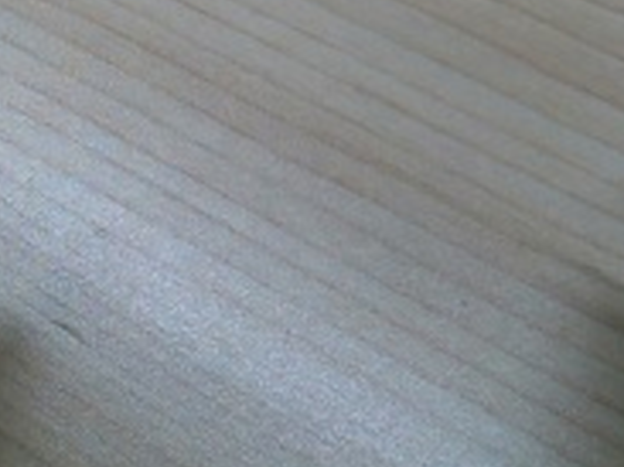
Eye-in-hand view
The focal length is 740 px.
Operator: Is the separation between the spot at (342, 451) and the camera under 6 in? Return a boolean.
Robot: True
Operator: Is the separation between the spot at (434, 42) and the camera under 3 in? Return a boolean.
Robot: False
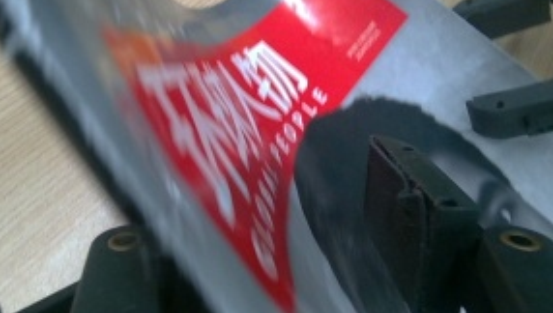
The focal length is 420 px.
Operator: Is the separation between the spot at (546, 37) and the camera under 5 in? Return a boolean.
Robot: False
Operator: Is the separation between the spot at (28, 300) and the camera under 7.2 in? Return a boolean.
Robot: True
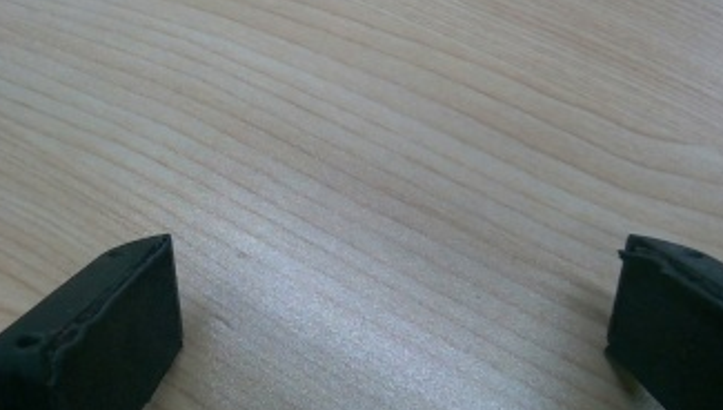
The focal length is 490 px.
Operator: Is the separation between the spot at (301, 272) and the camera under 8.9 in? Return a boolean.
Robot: True
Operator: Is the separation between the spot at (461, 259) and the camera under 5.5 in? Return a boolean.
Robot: True
